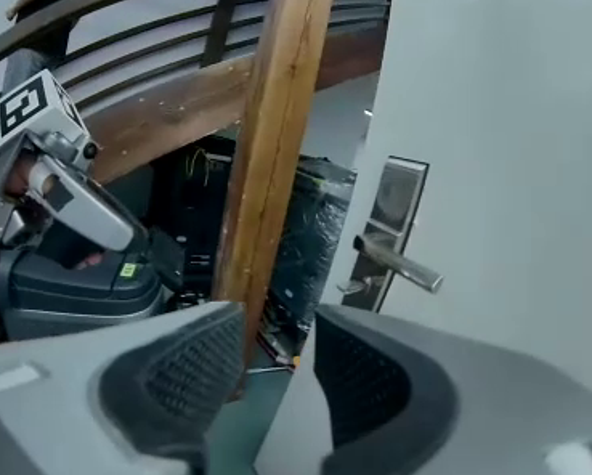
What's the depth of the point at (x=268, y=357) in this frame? 131.4 centimeters
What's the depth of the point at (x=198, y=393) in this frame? 8.6 centimeters
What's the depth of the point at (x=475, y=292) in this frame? 25.1 centimeters
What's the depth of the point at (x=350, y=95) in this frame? 253.5 centimeters
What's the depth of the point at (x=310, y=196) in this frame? 108.9 centimeters
